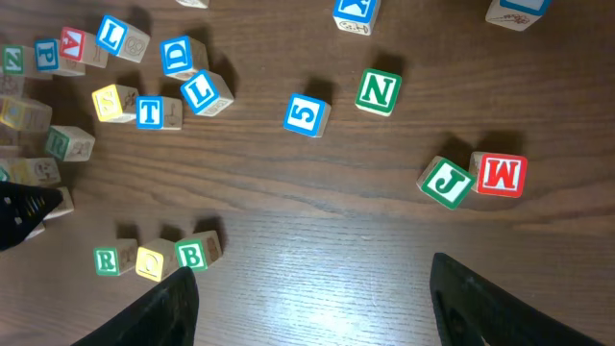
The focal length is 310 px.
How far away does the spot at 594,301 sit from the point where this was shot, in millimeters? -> 247 millimeters
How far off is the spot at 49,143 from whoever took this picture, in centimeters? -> 32.9 centimeters
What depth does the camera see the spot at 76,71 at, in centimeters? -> 33.5 centimeters
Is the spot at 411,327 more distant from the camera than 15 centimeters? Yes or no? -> yes
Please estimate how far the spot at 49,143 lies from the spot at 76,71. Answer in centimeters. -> 8.3 centimeters
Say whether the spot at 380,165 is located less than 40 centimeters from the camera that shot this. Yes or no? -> yes
